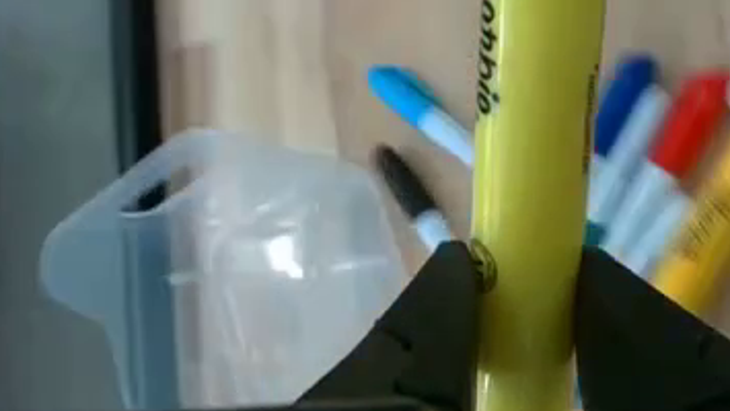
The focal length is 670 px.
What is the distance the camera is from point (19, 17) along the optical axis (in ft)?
7.429

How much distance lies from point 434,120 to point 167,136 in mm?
190

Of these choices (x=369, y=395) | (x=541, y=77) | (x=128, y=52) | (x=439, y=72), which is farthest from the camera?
(x=128, y=52)

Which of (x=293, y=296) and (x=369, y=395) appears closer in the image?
(x=369, y=395)

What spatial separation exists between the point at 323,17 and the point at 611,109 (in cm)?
15.5

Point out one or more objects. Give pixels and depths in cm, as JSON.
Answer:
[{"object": "thick yellow marker", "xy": [541, 29], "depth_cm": 8.3}]

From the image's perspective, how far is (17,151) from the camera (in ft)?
7.456

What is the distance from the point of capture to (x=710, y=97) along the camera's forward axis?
200 mm

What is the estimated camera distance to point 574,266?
94mm

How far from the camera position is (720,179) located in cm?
19.5

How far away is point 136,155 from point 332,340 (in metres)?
0.159

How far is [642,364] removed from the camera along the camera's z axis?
6.7 cm

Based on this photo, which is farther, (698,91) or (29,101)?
(29,101)

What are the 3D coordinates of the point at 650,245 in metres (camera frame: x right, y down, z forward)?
(0.095, 0.014, 0.213)

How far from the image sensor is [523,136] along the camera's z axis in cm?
8.8

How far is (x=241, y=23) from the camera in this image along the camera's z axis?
35.6 centimetres

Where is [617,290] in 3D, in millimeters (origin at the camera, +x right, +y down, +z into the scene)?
(33, 11, 84)
